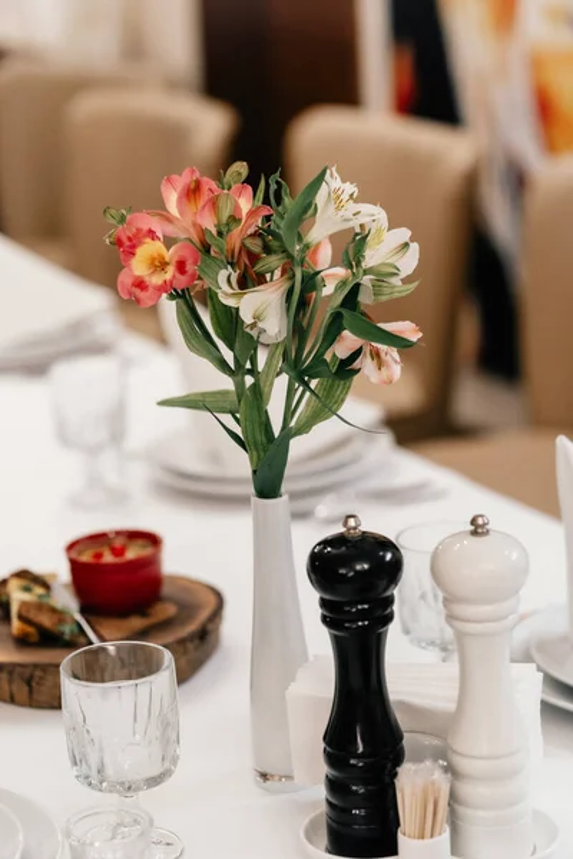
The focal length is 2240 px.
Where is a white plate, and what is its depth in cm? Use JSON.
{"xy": [291, 483], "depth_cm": 224.0}
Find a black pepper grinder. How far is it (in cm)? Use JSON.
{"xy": [358, 690], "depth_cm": 152.3}
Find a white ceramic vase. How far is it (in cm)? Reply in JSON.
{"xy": [274, 642], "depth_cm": 163.3}
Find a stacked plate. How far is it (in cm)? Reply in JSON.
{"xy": [298, 474], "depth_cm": 226.6}
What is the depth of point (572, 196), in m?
3.021
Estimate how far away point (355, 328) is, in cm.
152.0
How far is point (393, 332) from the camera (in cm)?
154.1
